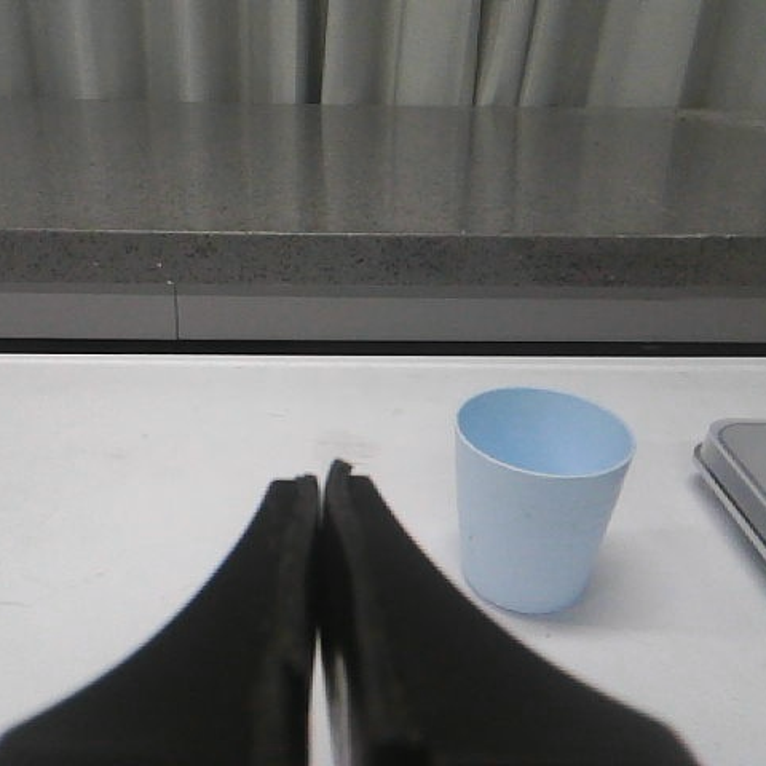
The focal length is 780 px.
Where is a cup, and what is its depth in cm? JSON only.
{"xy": [541, 498], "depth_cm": 31.7}
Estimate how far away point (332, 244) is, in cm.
55.7
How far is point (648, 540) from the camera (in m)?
0.406
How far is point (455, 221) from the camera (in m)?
0.585
